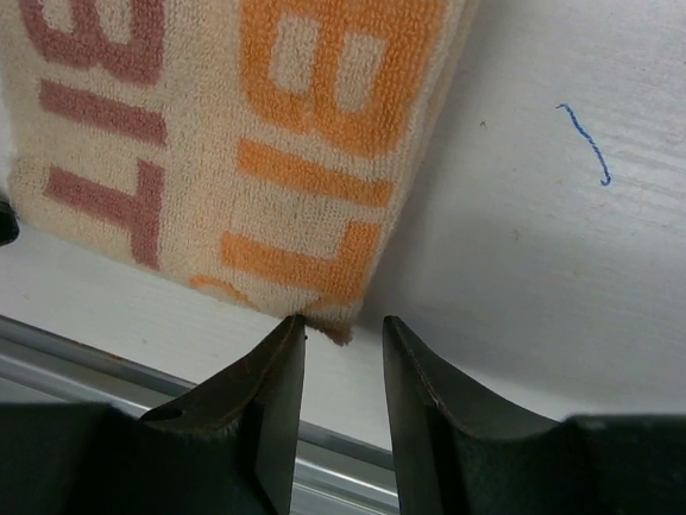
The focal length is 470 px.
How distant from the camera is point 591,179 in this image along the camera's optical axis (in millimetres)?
115

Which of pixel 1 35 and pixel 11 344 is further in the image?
pixel 11 344

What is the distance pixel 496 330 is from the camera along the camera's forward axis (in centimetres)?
14.4

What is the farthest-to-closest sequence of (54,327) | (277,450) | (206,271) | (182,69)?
(54,327)
(206,271)
(182,69)
(277,450)

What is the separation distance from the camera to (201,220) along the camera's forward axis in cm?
13.1

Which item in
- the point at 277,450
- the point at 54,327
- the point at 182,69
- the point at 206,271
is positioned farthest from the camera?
the point at 54,327

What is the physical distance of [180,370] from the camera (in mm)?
199

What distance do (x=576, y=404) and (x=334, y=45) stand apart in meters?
0.13

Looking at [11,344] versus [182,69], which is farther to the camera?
[11,344]

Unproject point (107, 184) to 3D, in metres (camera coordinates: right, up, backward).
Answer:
(-0.069, 0.021, -0.137)

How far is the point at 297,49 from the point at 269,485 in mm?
86

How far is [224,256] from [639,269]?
0.372 ft

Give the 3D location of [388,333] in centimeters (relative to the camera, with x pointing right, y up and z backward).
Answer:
(1.3, -2.2, -13.2)

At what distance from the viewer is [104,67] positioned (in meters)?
0.12

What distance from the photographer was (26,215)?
0.497 feet

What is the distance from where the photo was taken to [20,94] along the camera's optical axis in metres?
0.13

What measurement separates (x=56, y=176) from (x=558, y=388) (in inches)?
6.67

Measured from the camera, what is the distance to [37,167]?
0.465 ft

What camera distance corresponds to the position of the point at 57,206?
14.5 centimetres

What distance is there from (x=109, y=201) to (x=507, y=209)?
0.11m

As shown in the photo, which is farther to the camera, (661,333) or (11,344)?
(11,344)

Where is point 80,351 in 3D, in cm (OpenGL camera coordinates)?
(-12.1, -4.3, -21.4)

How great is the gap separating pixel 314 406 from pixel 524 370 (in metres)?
0.08
